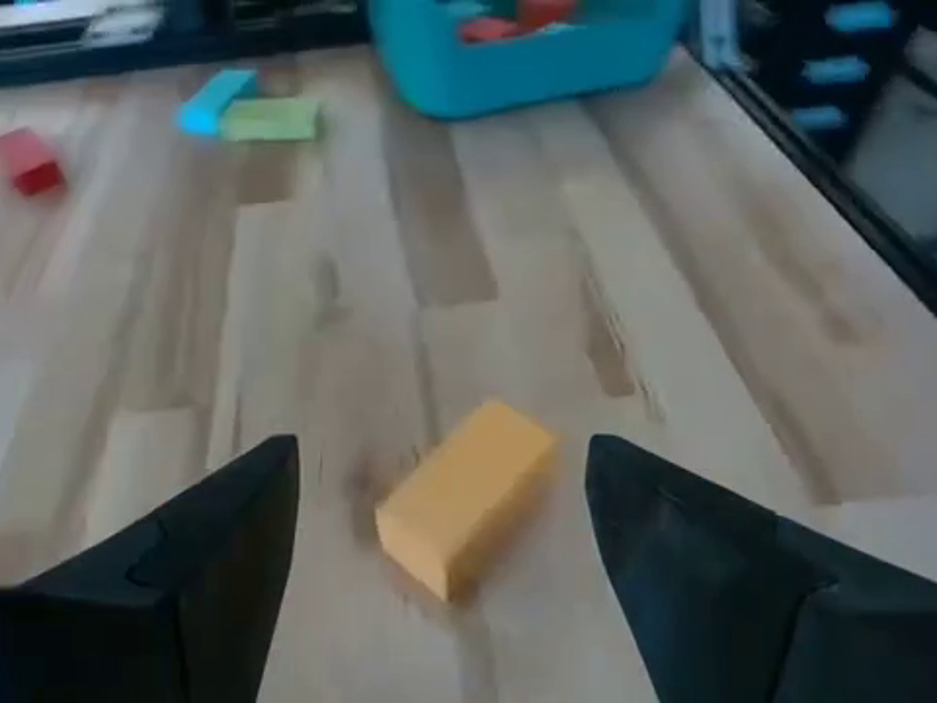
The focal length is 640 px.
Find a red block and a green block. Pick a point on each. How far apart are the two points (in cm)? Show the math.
Red block: pixel (22, 155), depth ≈ 40.1 cm
Green block: pixel (274, 118), depth ≈ 40.5 cm
Offset in the image plane ≈ 16.2 cm
Depth offset = 40.5 - 40.1 = 0.4 cm
Straight-line distance = sqrt(offset in the image plane^2 + depth offset^2) = sqrt(16.2^2 + 0.4^2) = 16.2 cm
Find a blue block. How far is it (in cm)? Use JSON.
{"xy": [235, 86], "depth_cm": 43.3}
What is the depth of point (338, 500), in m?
0.24
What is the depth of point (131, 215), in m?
0.37
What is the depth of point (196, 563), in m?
0.06
